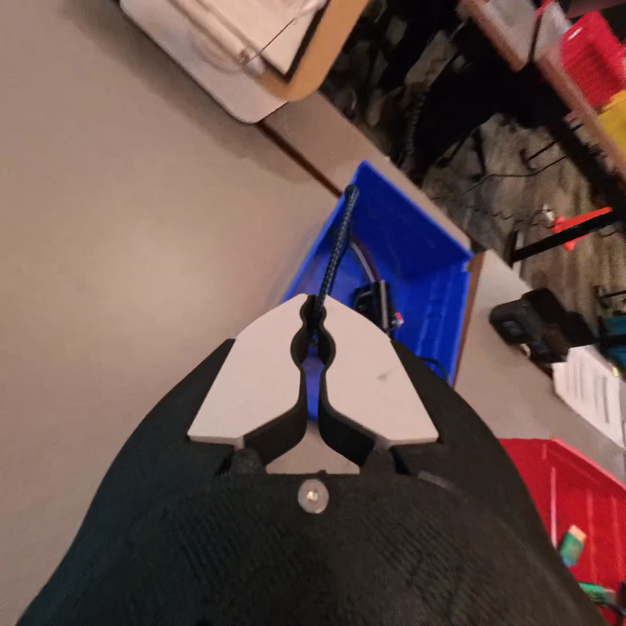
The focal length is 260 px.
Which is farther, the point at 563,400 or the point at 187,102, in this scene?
the point at 563,400

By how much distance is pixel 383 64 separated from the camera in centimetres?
174.6

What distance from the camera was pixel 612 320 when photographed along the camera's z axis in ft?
7.903

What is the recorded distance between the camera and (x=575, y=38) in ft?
3.550

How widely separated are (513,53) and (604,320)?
2620 millimetres

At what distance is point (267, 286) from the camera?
34.2 cm

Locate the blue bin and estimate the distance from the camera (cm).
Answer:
[433, 305], 38.4 cm

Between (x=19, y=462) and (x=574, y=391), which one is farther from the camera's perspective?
(x=574, y=391)

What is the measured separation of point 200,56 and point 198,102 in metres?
0.080

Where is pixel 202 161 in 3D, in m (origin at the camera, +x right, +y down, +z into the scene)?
(-0.146, -0.200, 0.347)

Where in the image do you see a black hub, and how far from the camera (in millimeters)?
(372,301), 359 millimeters

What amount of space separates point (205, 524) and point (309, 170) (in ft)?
1.531

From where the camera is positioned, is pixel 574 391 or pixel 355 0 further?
pixel 574 391

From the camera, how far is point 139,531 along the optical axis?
0.045 metres

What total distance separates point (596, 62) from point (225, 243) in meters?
1.649

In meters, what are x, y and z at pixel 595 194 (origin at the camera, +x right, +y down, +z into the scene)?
(3.619, -1.520, 3.368)

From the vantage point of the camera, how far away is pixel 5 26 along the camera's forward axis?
285 millimetres

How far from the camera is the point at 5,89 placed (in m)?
0.270

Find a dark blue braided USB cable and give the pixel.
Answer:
(335, 250)

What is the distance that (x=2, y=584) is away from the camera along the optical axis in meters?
0.189
